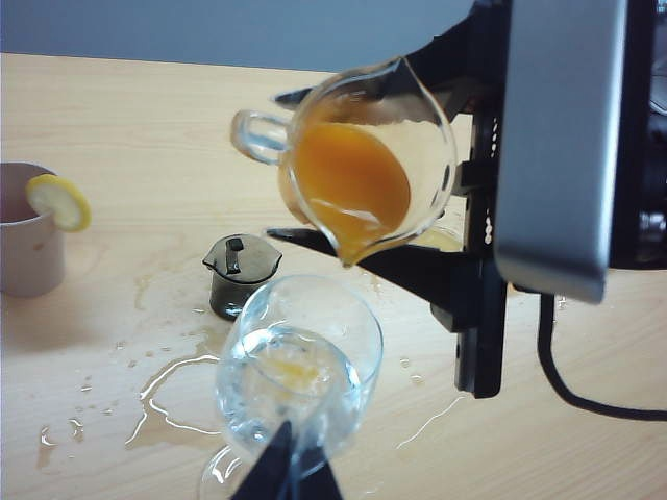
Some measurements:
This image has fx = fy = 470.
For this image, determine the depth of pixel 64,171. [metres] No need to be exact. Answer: approx. 0.51 metres
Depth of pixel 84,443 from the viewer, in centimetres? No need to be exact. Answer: approx. 33 centimetres
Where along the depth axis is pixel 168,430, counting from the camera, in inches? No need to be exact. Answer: approx. 14 inches
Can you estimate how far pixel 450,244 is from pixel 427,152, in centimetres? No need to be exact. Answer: approx. 41 centimetres
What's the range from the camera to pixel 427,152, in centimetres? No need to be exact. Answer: approx. 16 centimetres
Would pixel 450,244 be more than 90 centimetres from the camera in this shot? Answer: no
